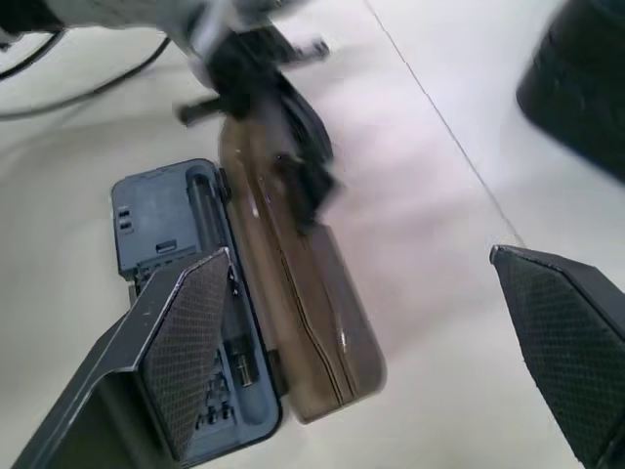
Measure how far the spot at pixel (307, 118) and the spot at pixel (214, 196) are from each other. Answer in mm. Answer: 97 millimeters
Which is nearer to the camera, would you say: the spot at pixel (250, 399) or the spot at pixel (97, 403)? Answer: the spot at pixel (97, 403)
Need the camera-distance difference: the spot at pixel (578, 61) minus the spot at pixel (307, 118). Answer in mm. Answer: 50 millimeters
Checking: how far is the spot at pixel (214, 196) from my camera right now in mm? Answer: 283 millimeters
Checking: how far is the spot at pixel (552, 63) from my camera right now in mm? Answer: 291 millimeters
